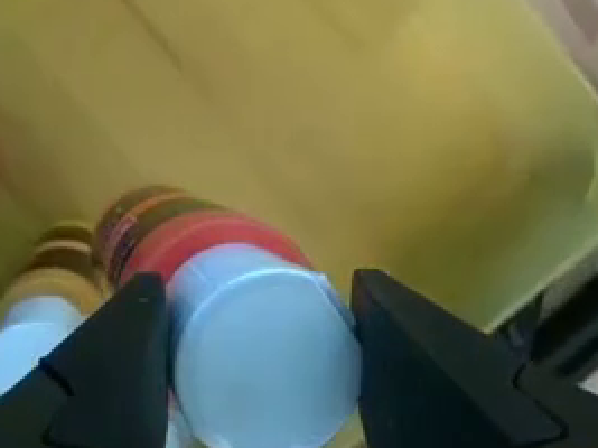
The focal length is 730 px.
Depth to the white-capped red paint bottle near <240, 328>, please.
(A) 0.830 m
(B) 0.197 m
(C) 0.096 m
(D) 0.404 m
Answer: C
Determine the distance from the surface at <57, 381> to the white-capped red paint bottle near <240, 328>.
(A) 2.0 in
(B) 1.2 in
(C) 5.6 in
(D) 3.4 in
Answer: B
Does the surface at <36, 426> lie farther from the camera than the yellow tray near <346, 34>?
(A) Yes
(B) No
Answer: B
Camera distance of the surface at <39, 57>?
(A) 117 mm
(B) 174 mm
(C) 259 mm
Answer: C
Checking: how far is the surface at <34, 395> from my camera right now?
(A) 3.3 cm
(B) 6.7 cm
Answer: B
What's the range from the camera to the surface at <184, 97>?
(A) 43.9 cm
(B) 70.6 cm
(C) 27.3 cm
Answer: C
